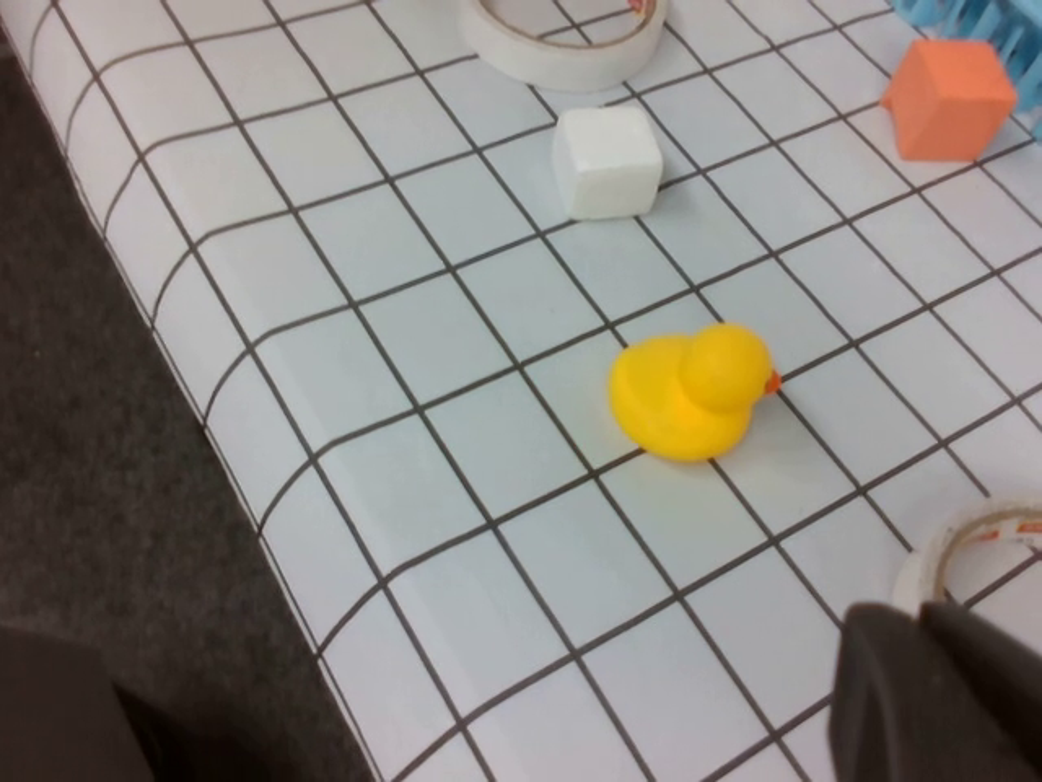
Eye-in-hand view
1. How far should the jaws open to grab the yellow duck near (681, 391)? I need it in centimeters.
5.7 centimeters.
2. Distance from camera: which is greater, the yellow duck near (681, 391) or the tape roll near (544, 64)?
The tape roll.
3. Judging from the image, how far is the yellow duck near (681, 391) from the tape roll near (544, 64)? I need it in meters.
0.177 meters.
